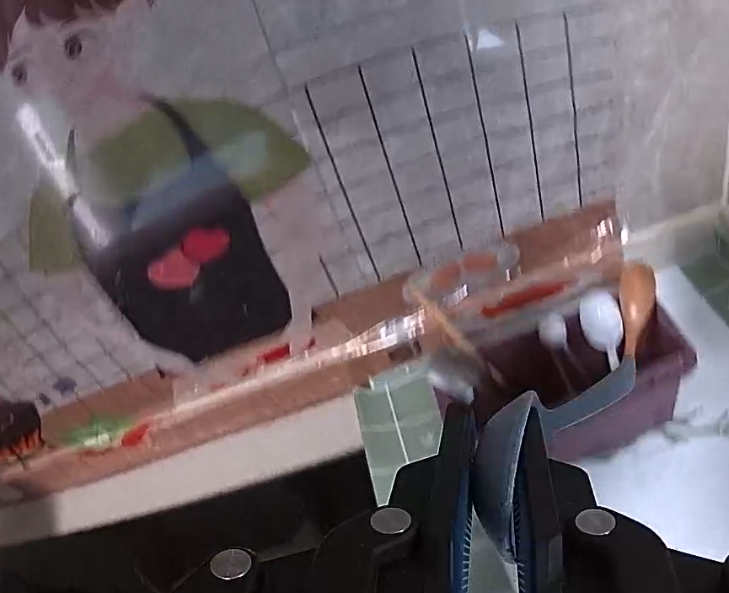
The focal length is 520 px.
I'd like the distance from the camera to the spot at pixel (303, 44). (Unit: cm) approximately 33.2 cm
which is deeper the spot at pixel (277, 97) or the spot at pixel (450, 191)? the spot at pixel (450, 191)
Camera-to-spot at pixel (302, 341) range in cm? approximately 51.2 cm
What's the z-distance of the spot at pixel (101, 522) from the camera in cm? approximately 53.6 cm
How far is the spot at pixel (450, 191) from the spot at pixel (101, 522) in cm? approximately 55.4 cm
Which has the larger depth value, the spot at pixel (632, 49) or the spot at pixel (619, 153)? the spot at pixel (619, 153)
